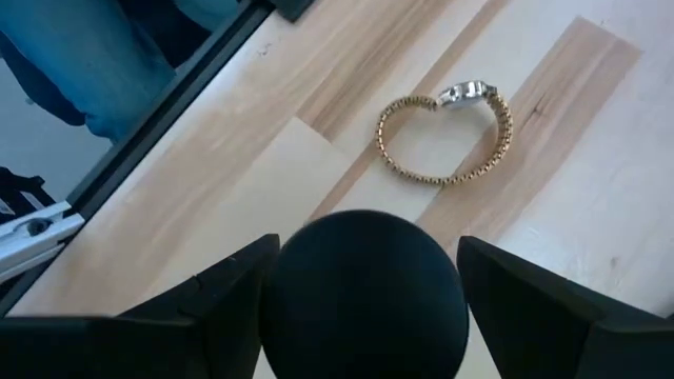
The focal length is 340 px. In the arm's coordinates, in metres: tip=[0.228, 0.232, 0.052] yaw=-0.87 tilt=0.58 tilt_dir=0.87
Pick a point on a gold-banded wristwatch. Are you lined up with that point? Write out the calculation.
Gold-banded wristwatch: pixel (464, 94)
Where the gripper would land: (371, 249)
Gap right in the image ≈ 0.045 m
Gap up in the image ≈ 0.073 m
Image right, in the arm's axes = (cos(yaw), sin(yaw)) = (cos(-0.87), sin(-0.87)) = (0.645, -0.764)
Image up, in the arm's axes = (-sin(yaw), cos(yaw)) = (0.764, 0.645)
Move = gap right * image right + gap up * image up = 0.045 * (0.645, -0.764) + 0.073 * (0.764, 0.645) = (0.085, 0.013) m
Target = tip + move = (0.228, 0.232) + (0.085, 0.013) = (0.313, 0.245) m
Length of the move = sqrt(0.085^2 + 0.013^2) = 0.086 m
Lined up (within 0.02 m)? 0.086 >= 0.02, so no
